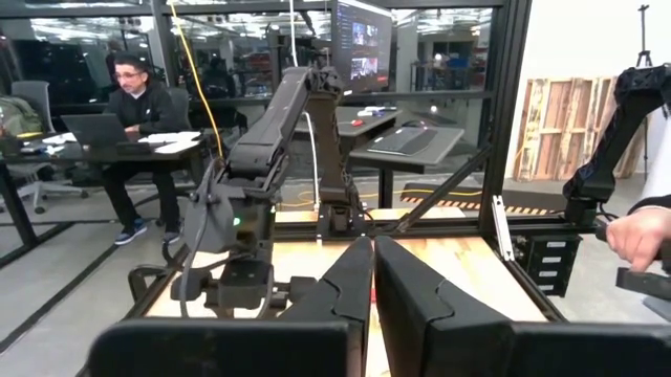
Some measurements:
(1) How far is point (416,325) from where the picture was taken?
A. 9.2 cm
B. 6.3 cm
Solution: B
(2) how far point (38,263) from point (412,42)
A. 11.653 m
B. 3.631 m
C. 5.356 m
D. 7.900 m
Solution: B
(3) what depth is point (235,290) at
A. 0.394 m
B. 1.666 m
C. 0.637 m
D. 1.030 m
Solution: A
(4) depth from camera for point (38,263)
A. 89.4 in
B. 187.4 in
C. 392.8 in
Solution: A
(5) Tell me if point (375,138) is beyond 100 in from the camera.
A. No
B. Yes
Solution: A
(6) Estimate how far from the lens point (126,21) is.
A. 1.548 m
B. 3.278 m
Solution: B
